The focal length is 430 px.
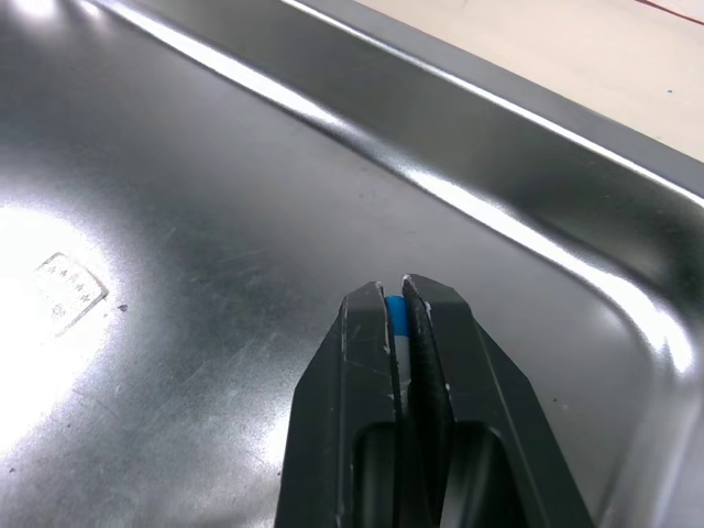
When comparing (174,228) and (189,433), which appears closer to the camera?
(189,433)

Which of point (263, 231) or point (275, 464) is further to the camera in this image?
point (263, 231)

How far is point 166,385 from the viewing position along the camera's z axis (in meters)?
0.093

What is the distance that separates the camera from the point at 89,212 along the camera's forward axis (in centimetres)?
11.4

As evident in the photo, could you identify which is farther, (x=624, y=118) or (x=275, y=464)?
(x=624, y=118)

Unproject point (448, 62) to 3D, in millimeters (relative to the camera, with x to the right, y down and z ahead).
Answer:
(25, -54, 115)

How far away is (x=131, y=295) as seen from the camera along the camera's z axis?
10.3 centimetres

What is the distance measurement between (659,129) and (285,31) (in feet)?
0.389

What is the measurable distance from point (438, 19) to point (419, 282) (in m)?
0.110

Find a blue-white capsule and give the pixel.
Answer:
(394, 312)

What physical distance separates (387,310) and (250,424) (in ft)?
0.123

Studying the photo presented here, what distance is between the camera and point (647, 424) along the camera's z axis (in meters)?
0.089

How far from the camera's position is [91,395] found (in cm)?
9.2

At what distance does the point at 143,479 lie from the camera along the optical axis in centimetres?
8.4

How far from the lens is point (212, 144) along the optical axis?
0.417ft

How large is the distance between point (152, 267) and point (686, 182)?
0.417ft

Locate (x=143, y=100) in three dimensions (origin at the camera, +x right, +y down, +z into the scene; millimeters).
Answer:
(-67, -52, 136)

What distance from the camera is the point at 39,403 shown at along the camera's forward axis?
91mm
